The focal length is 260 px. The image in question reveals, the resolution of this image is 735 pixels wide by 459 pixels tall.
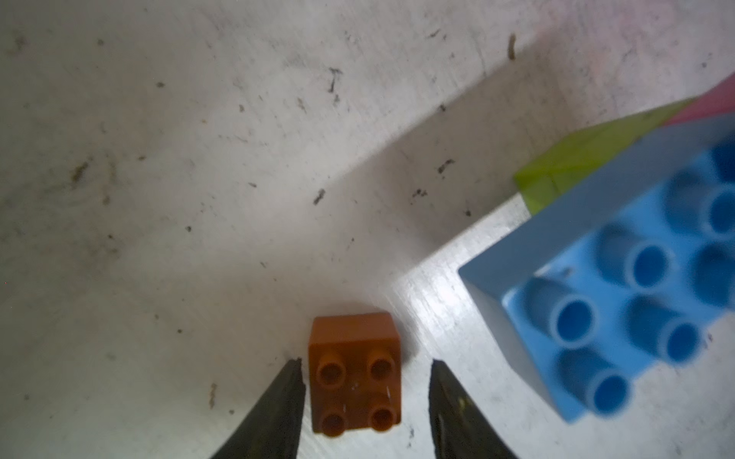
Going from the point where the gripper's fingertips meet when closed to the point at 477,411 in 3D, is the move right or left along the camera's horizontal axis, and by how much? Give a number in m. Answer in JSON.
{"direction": "right", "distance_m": 0.031}

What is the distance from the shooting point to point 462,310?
108 millimetres

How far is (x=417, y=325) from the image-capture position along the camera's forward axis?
4.22 inches

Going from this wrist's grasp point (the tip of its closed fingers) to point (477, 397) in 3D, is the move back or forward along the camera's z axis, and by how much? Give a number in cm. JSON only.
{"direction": "forward", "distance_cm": 1.9}

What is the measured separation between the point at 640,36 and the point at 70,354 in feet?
0.82

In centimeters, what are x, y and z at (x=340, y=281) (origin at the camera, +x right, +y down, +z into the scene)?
(-1.0, 2.0, 10.2)

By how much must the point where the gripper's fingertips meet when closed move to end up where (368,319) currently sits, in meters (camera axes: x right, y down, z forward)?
(0.001, -0.018, 0.004)

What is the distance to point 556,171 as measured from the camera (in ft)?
0.28

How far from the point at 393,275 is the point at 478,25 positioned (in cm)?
9.5

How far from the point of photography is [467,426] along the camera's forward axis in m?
0.06

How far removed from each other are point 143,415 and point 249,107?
0.391 ft

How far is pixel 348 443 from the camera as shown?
0.364 ft

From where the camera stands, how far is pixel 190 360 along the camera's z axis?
100 mm

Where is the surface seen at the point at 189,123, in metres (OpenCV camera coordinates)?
(-0.062, -0.035, 0.090)

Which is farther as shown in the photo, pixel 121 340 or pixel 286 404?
pixel 121 340

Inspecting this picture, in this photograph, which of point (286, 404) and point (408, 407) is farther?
point (408, 407)

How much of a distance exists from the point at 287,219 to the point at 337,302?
1.43 inches

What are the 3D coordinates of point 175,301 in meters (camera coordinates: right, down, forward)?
(-0.072, 0.026, 0.097)

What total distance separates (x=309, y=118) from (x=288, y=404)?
0.09m

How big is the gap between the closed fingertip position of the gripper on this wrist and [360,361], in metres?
0.01

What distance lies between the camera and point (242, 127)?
0.303 ft

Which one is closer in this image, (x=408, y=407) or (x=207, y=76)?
(x=207, y=76)

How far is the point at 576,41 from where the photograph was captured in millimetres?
101

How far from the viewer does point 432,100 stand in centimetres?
9.8

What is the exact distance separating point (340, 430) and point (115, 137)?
0.12 metres
